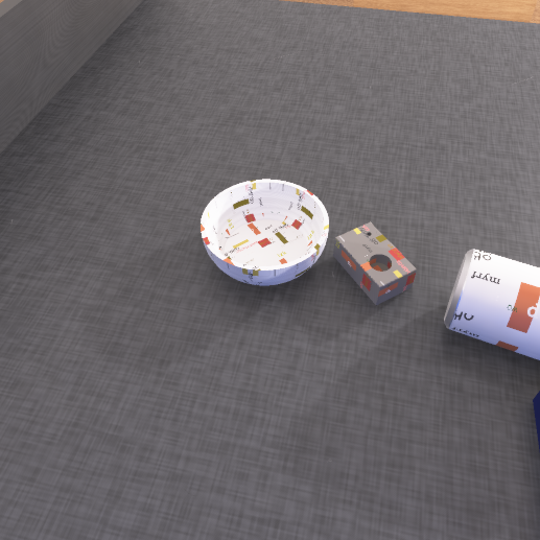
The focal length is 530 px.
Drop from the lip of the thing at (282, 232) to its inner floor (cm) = 3.6
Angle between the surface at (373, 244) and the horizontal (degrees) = 0
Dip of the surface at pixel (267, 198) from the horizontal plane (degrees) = 72
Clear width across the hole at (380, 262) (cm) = 1.9
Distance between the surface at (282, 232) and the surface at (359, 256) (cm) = 8.6
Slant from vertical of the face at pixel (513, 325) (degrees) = 24
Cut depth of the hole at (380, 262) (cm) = 1.1
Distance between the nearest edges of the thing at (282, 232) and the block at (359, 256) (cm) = 0.7
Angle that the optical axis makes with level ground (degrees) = 50
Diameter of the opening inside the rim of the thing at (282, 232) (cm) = 10.3
